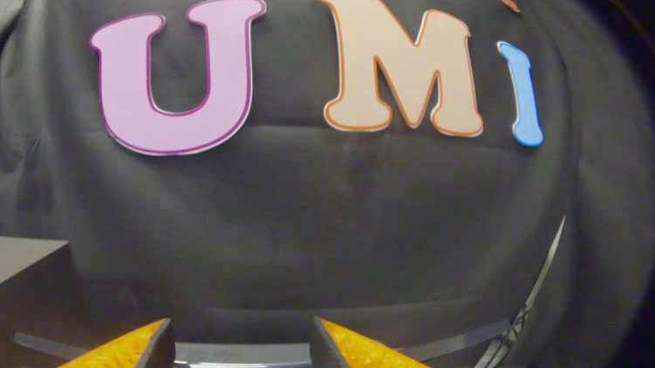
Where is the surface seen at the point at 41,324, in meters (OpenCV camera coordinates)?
(-0.230, 0.134, 0.118)

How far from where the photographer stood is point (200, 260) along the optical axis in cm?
42.8

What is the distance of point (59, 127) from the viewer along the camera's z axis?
33.3 centimetres

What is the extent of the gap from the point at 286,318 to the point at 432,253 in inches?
12.24

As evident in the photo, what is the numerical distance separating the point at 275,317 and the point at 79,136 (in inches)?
20.71

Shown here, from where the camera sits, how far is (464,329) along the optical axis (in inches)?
23.64

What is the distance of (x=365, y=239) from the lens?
0.478m

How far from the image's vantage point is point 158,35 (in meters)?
0.339

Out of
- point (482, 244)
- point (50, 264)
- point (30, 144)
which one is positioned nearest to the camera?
point (50, 264)

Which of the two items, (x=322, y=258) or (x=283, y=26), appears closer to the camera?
(x=283, y=26)

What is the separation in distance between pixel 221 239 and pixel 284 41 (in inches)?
14.54

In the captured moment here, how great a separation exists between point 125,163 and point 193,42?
9.85 inches

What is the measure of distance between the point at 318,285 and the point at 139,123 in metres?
0.435

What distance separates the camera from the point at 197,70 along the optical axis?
1.199ft

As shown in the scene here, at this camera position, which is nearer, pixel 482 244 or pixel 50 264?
pixel 50 264

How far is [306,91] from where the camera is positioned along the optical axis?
397mm

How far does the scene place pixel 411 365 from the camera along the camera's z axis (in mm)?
91

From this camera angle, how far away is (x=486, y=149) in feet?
1.667

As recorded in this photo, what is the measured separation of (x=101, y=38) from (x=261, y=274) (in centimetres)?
56.1

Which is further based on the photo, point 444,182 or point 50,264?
point 444,182

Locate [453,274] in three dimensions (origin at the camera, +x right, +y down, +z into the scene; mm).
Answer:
(279, 203, 544)

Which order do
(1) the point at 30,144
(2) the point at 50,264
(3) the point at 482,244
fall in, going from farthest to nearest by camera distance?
(3) the point at 482,244
(1) the point at 30,144
(2) the point at 50,264

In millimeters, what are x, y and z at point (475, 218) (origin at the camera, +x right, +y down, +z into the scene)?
(307, 69, 530)
